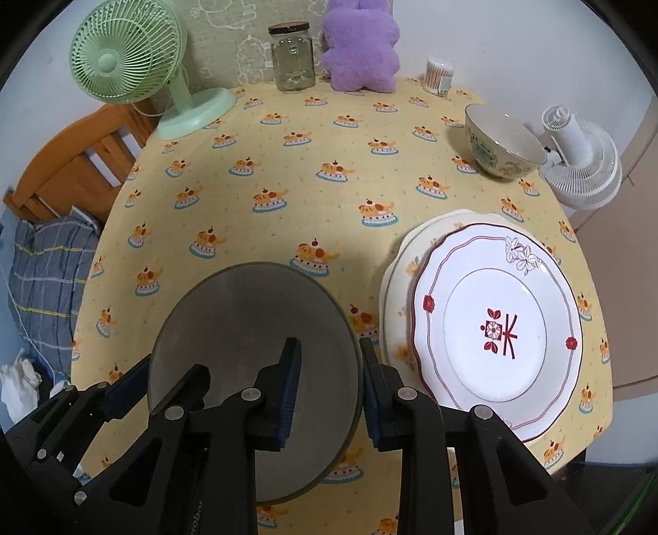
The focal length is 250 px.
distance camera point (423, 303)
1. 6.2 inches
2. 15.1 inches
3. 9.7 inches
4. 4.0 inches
1.
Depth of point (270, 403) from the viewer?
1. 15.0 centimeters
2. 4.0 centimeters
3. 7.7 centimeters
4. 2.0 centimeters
3.
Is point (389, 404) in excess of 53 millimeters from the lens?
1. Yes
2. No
1.
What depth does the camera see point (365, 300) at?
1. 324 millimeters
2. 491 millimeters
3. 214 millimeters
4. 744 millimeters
3.
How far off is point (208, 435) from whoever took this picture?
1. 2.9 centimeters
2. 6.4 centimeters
2.
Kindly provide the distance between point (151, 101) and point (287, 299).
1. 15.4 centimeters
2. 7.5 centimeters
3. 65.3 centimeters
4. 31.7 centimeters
3.
